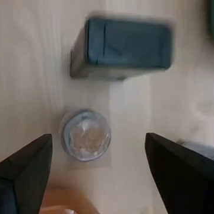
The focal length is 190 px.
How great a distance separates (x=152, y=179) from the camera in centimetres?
21.8

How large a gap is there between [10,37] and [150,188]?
213mm

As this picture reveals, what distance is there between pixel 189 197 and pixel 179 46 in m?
0.18

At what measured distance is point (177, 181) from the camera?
0.08m

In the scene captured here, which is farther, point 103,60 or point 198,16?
point 198,16

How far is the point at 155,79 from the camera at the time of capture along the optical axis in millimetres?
215

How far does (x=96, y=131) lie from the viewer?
0.14 metres

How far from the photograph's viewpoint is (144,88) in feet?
0.70

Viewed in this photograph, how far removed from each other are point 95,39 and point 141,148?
0.455ft

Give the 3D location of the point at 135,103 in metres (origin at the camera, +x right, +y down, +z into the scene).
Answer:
(0.030, -0.004, 0.210)

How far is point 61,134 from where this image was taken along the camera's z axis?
0.485ft

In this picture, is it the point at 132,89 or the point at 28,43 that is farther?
the point at 132,89

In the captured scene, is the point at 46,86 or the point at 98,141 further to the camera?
the point at 46,86

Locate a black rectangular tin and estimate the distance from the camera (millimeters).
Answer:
[127, 48], 119 millimeters

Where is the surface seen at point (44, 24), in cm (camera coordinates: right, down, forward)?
(-6.1, -8.0, 18.0)

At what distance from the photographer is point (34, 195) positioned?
0.242 feet

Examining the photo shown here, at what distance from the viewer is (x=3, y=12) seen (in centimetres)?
16.8

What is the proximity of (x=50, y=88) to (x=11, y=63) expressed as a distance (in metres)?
0.04
